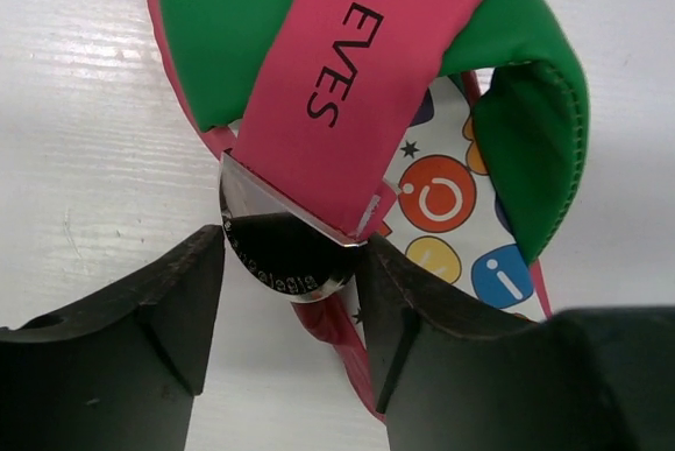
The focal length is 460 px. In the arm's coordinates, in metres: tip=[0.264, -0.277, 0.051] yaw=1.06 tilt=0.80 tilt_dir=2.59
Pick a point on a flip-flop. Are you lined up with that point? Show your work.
Flip-flop: pixel (484, 168)
Spot straight below the gripper: (288, 235)
Offset right in the image ≈ 0.066 m
Offset up in the image ≈ 0.021 m
Image right, in the arm's axes = (cos(yaw), sin(yaw)) = (cos(1.06), sin(1.06)) = (0.489, 0.872)
Image up, in the arm's axes = (-sin(yaw), cos(yaw)) = (-0.872, 0.489)
Move = offset right × image right + offset up × image up = 0.066 × (0.489, 0.872) + 0.021 × (-0.872, 0.489) = (0.014, 0.068) m
Target = tip + move = (0.264, -0.277) + (0.014, 0.068) = (0.278, -0.209) m
Length of the move = √(0.014² + 0.068²) = 0.069 m
Lined up (within 0.02 m)? 0.069 ≥ 0.02, so no
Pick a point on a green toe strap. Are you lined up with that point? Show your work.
Green toe strap: pixel (224, 16)
Spot straight below the gripper: (288, 235)
Offset right in the image ≈ -0.017 m
Offset up in the image ≈ 0.066 m
Image right, in the arm's axes = (cos(yaw), sin(yaw)) = (cos(1.06), sin(1.06)) = (0.489, 0.872)
Image up, in the arm's axes = (-sin(yaw), cos(yaw)) = (-0.872, 0.489)
Move = offset right × image right + offset up × image up = -0.017 × (0.489, 0.872) + 0.066 × (-0.872, 0.489) = (-0.066, 0.017) m
Target = tip + move = (0.264, -0.277) + (-0.066, 0.017) = (0.198, -0.260) m
Length of the move = √((-0.066)² + 0.017²) = 0.068 m
Lined up (within 0.02 m)? 0.068 ≥ 0.02, so no
